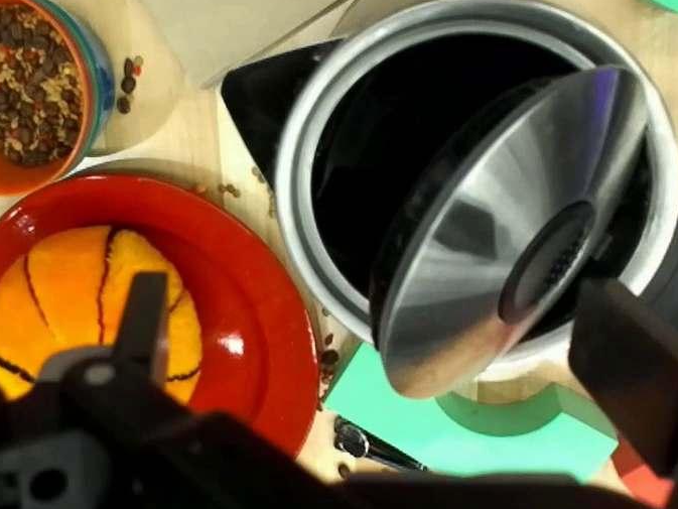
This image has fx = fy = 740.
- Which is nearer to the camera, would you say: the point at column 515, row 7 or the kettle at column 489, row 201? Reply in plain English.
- The nearer to the camera, of the point at column 515, row 7 and the kettle at column 489, row 201, is the kettle at column 489, row 201.
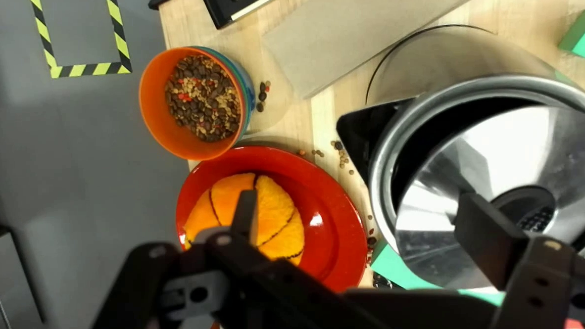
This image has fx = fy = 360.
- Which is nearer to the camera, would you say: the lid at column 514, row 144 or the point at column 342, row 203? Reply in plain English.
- The nearer to the camera, of the lid at column 514, row 144 and the point at column 342, row 203, is the lid at column 514, row 144.
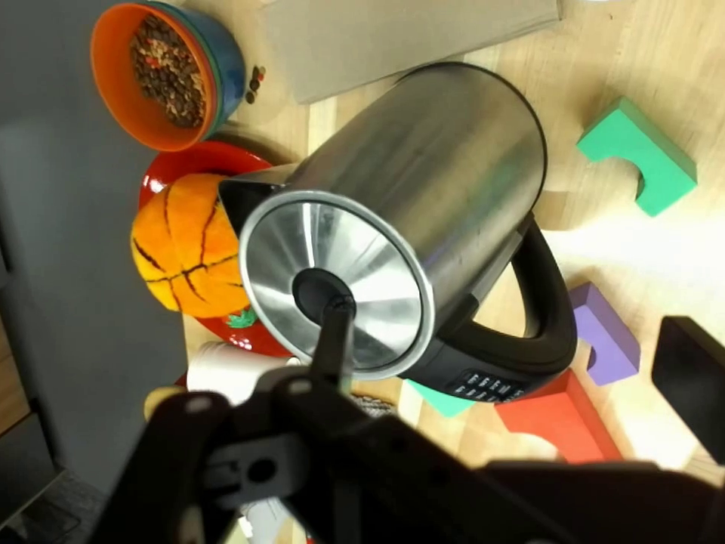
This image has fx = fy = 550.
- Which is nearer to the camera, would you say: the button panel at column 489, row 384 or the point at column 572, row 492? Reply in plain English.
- The nearer to the camera, of the button panel at column 489, row 384 and the point at column 572, row 492, is the point at column 572, row 492.
